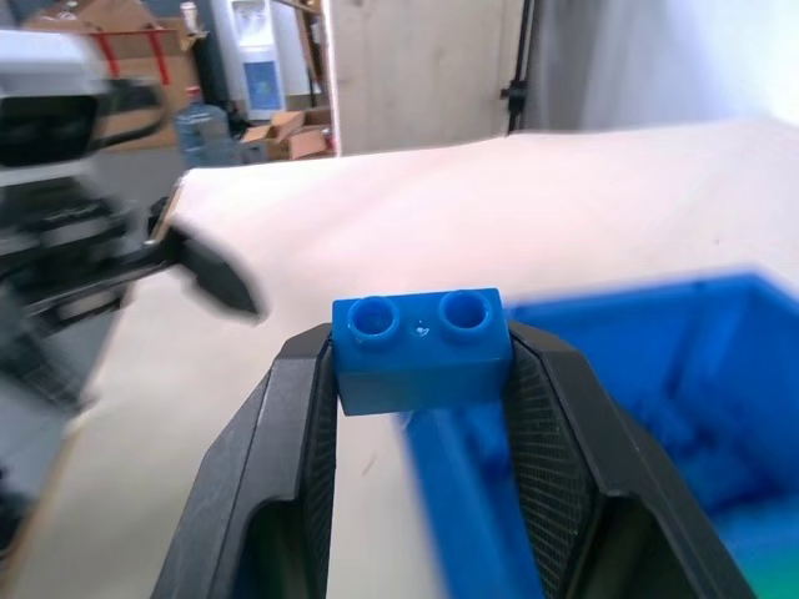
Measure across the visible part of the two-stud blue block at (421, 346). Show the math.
Actual size: about 2.2 cm
Edges: (418, 294), (426, 408)
Apparent size = sqrt((426 - 418)^2 + (408 - 294)^2) = 114 px
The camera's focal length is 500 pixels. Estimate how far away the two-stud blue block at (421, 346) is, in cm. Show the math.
Depth = focal length * actual size / apparent size = 500 * 2.2 / 114 = 9.6 cm
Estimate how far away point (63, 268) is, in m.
0.200
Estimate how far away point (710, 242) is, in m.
0.428
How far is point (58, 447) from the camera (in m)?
0.249
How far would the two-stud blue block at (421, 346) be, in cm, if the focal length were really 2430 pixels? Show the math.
Depth = focal length * actual size / apparent size = 2430 * 2.2 / 114 = 46.9 cm
